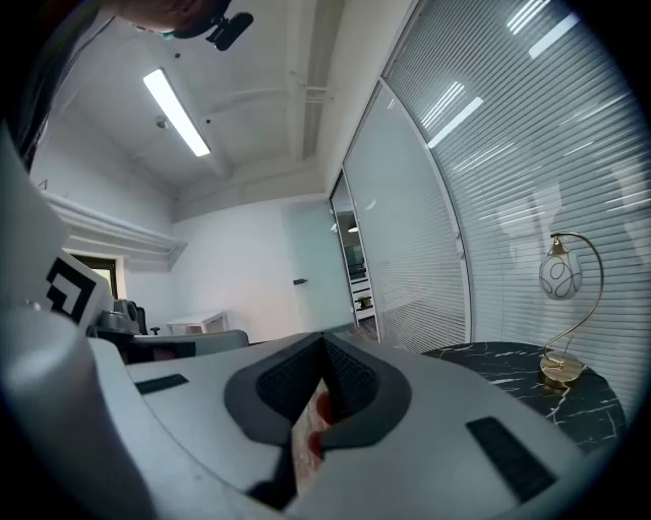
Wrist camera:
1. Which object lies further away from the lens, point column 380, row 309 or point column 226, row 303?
point column 226, row 303
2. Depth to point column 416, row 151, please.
0.7 m
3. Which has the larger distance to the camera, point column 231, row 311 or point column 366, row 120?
point column 231, row 311
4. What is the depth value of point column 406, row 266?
1.0 m
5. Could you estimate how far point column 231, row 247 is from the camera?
2.3 m
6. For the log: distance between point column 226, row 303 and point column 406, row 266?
2.6 m
